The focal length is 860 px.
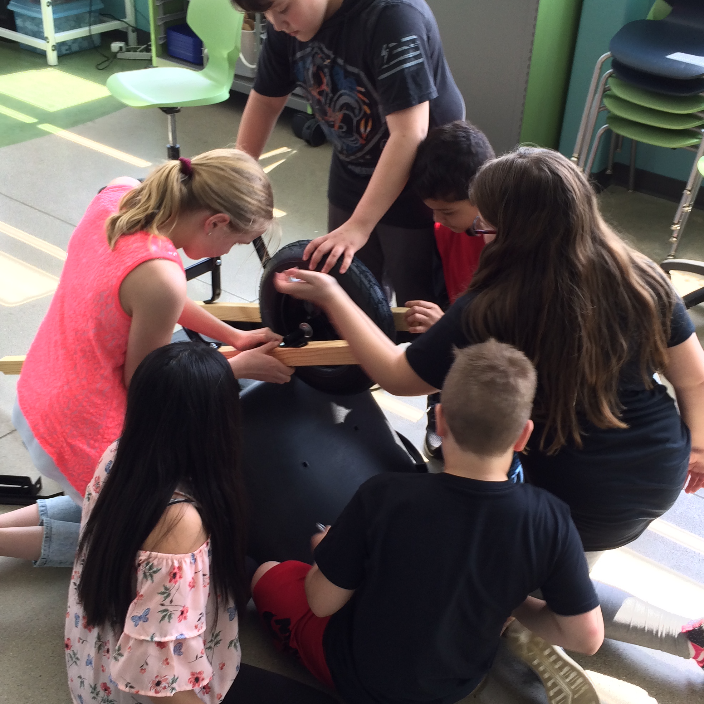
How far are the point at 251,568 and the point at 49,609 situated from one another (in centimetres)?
48

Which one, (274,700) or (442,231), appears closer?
(274,700)

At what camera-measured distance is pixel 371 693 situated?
1.55m

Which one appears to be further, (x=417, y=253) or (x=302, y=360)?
(x=417, y=253)

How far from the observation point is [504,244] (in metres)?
1.46

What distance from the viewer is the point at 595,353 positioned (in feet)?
4.74

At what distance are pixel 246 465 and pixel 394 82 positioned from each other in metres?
0.91

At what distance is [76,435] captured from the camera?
1.80 meters

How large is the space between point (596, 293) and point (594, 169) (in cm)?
288

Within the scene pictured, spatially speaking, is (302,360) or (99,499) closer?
(99,499)

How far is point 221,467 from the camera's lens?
1.39 meters

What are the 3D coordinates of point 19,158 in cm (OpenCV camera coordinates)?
(-158, -92, 408)

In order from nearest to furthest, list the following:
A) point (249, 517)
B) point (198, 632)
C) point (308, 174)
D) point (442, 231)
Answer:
1. point (198, 632)
2. point (249, 517)
3. point (442, 231)
4. point (308, 174)

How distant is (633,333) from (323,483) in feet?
2.41

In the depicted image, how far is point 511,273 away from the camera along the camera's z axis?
1.46m

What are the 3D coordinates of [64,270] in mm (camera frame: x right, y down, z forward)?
(-620, -176, 1853)

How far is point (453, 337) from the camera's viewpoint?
1.51 meters

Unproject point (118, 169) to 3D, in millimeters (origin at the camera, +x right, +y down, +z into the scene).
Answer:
(-1088, -850, 4014)

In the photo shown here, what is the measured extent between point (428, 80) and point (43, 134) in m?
3.01

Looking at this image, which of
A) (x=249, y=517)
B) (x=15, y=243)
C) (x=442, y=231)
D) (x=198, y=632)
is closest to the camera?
(x=198, y=632)

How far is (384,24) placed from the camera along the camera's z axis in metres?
1.93

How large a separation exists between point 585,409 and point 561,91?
2.80 metres

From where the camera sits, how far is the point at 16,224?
3512 mm
